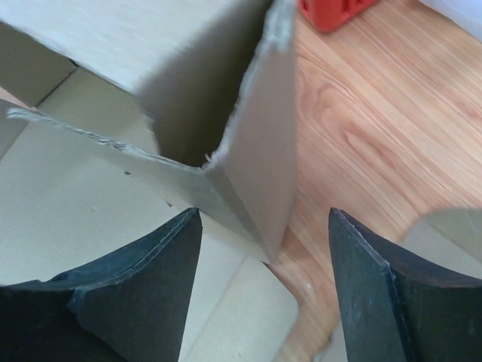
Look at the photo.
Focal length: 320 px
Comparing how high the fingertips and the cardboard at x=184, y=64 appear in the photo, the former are lower.
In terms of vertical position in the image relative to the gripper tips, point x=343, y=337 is further down.
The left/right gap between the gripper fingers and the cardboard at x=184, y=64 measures 13 millimetres to the left.
